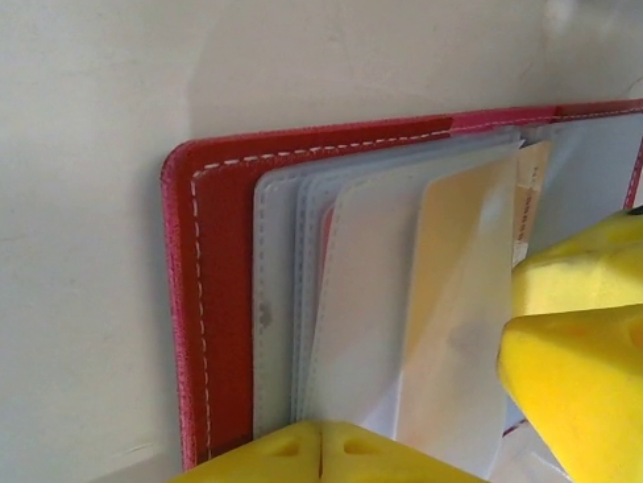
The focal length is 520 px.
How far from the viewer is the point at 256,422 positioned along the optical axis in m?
0.085

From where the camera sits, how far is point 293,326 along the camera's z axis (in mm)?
84

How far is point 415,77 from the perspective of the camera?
0.094m

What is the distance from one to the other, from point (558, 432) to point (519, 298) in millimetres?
42

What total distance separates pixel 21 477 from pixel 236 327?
0.115 ft

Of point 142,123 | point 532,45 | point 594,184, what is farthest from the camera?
point 594,184

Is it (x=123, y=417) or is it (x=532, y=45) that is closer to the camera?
(x=123, y=417)

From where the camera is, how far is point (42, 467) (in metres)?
0.070

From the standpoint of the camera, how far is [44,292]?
0.063 metres

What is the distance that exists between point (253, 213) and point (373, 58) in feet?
0.113

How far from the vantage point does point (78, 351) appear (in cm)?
6.8

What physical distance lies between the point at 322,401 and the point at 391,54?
62 millimetres

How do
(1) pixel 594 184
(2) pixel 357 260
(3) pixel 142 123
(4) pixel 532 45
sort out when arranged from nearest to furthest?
(3) pixel 142 123
(2) pixel 357 260
(4) pixel 532 45
(1) pixel 594 184

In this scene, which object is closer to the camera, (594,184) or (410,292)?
(410,292)

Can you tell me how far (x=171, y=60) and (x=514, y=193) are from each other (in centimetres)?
8.6

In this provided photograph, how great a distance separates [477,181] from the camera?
0.354 feet

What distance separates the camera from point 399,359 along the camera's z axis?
0.350 feet

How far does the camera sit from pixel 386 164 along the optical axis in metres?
0.089

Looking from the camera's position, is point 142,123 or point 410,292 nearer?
point 142,123

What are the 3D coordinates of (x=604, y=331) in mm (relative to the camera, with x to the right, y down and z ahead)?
(50, 16, 91)

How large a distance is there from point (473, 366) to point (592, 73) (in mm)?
84

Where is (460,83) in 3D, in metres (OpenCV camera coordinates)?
(0.028, -0.031, 0.104)

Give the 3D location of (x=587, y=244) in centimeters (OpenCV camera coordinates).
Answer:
(6.4, 0.1, 12.5)
